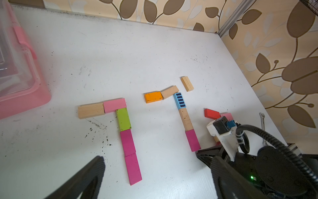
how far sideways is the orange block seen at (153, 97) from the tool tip Around 0.7 in left.
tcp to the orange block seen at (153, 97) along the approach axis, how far Roughly 10.7 in ahead of the tips.
